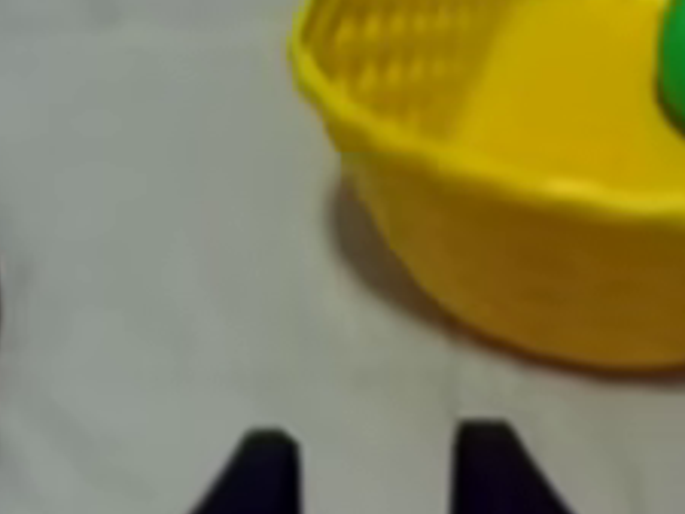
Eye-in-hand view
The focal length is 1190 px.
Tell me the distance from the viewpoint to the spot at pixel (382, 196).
Looking through the camera, the spot at pixel (382, 196) is about 0.344 meters away.
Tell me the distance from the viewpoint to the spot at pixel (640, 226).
Looking through the camera, the spot at pixel (640, 226) is about 0.297 meters away.
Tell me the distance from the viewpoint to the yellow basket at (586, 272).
Looking through the camera, the yellow basket at (586, 272) is about 0.322 meters away.
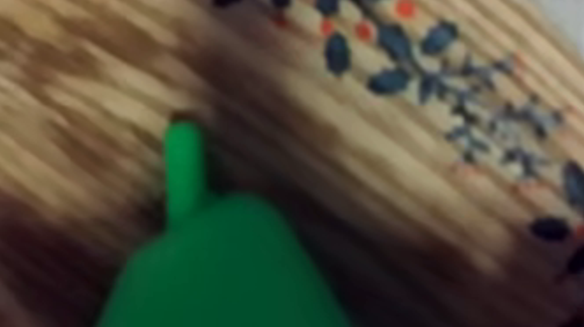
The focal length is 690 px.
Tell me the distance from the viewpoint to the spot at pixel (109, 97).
Looking through the camera, the spot at pixel (109, 97) is about 0.131 meters away.
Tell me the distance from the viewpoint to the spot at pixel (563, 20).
Looking through the camera, the spot at pixel (563, 20) is about 0.122 meters away.
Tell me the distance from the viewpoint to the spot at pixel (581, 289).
Looking through the camera, the spot at pixel (581, 289) is about 0.122 meters away.
